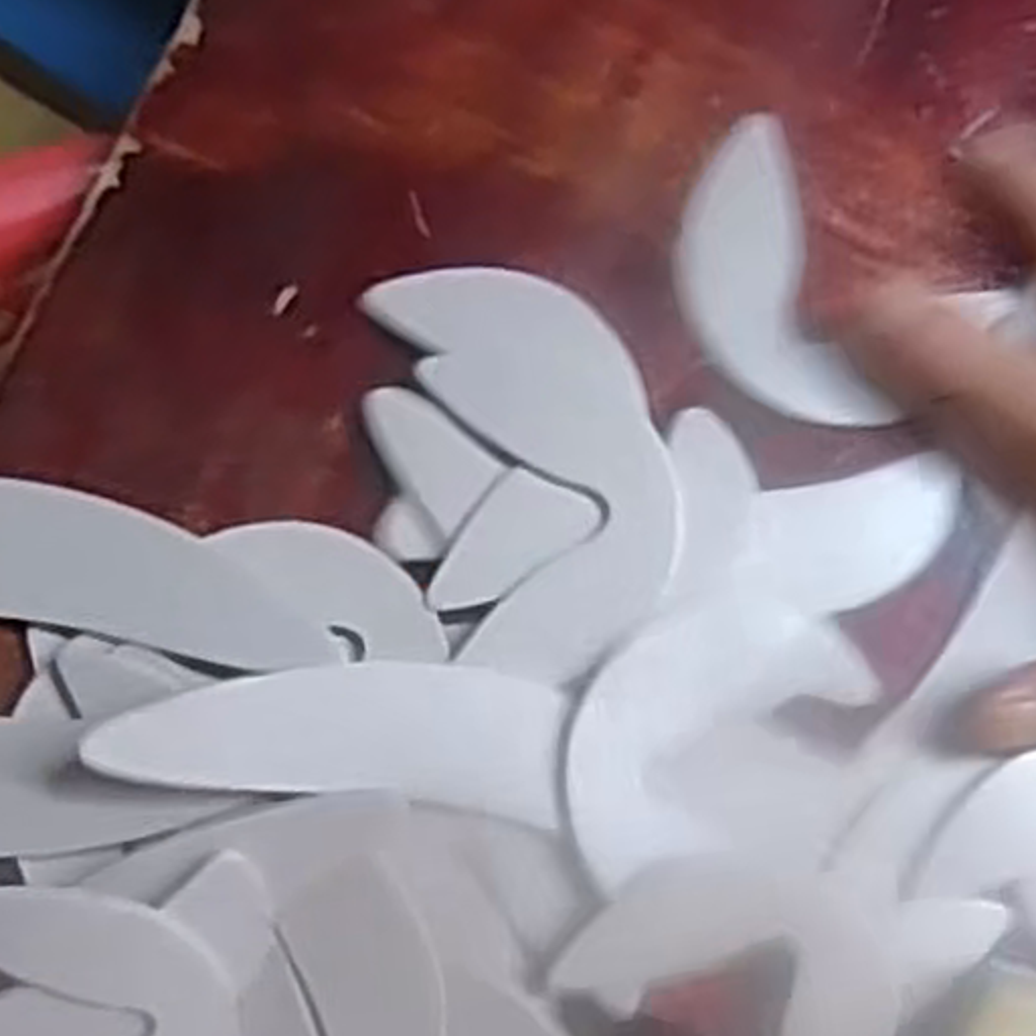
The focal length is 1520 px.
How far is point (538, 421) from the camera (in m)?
0.295
